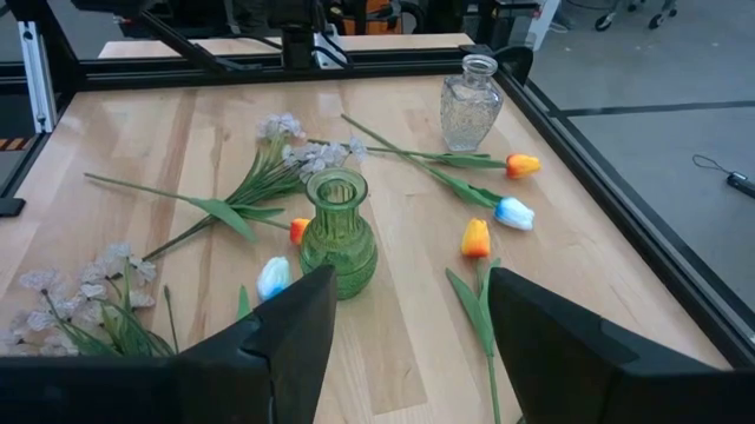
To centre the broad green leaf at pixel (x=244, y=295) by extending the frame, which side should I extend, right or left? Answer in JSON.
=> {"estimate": "left"}
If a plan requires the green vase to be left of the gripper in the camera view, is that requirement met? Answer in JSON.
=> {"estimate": "yes"}
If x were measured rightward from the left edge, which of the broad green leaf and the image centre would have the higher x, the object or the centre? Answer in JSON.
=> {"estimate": "the centre"}
